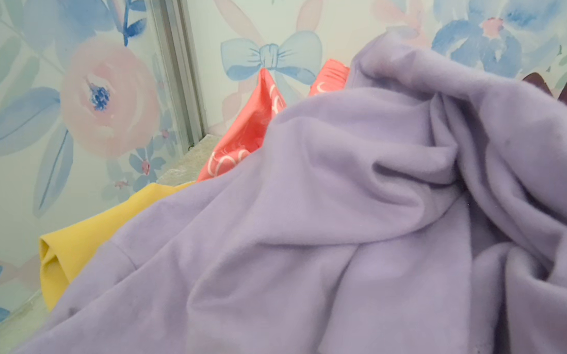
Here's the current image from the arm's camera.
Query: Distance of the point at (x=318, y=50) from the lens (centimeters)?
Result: 46.4 cm
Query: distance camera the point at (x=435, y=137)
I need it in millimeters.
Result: 143 mm
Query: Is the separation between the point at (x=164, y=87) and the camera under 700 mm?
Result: Yes
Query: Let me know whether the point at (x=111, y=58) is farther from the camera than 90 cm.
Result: No
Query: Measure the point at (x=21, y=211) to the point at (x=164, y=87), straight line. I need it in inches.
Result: 9.4 in
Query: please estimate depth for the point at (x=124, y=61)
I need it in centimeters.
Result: 43.7 cm
